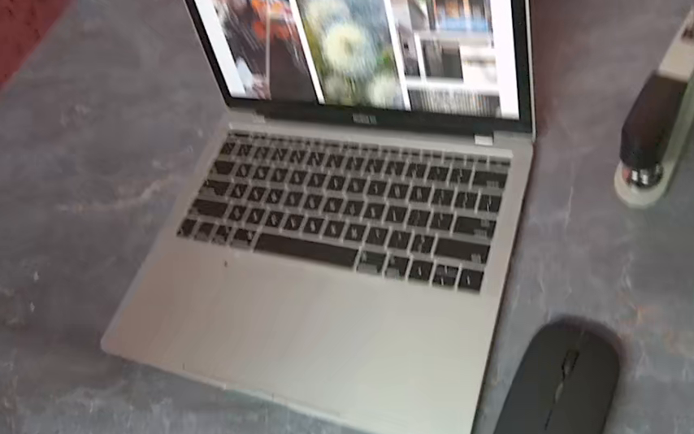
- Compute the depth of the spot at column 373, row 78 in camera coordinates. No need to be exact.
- The spot at column 373, row 78 lies at roughly 45 centimetres from the camera.
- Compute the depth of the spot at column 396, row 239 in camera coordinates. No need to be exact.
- The spot at column 396, row 239 lies at roughly 42 centimetres from the camera.
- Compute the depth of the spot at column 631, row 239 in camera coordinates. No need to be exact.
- The spot at column 631, row 239 lies at roughly 34 centimetres from the camera.
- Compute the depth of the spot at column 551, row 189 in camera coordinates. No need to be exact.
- The spot at column 551, row 189 lies at roughly 39 centimetres from the camera.
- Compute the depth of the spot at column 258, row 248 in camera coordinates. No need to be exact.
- The spot at column 258, row 248 lies at roughly 47 centimetres from the camera.
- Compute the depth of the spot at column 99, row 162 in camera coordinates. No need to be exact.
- The spot at column 99, row 162 lies at roughly 62 centimetres from the camera.
